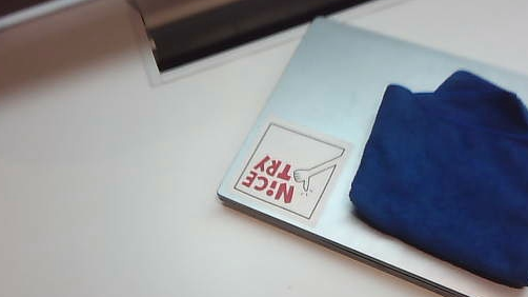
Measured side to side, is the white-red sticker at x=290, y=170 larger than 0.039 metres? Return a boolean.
true
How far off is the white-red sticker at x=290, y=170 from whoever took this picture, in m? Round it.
0.44 metres
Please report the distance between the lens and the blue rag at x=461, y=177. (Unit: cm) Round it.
40 centimetres
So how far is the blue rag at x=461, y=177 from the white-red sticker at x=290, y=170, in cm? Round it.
15 centimetres
